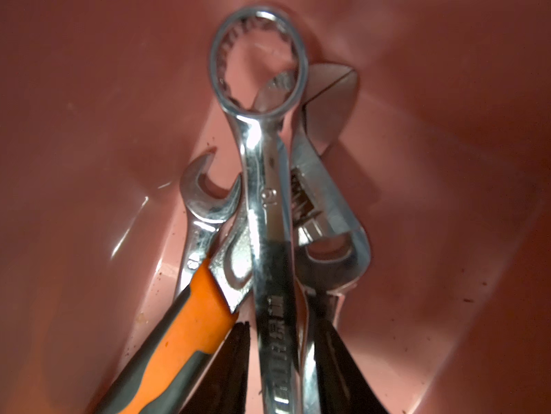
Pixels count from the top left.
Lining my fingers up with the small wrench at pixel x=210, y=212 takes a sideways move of 2.8cm to the left.
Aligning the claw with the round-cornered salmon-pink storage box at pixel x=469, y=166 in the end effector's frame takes 7.4cm to the right and 6.0cm up.
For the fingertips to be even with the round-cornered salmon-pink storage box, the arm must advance 2.5cm.
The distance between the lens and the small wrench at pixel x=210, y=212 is 9.3cm.
